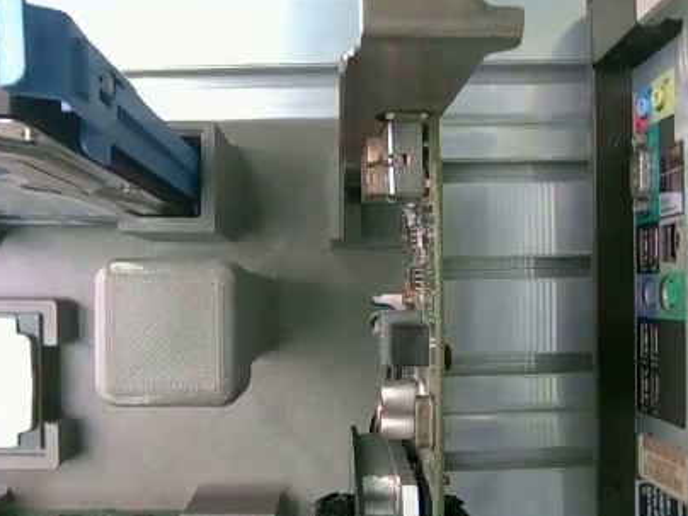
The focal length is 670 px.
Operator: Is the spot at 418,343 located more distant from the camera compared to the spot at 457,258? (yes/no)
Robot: No
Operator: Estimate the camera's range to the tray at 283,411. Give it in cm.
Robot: 26.5 cm.
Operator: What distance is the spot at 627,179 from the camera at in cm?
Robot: 25.5 cm or so.
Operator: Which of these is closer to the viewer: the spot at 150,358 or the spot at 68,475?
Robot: The spot at 150,358 is the nearer one.
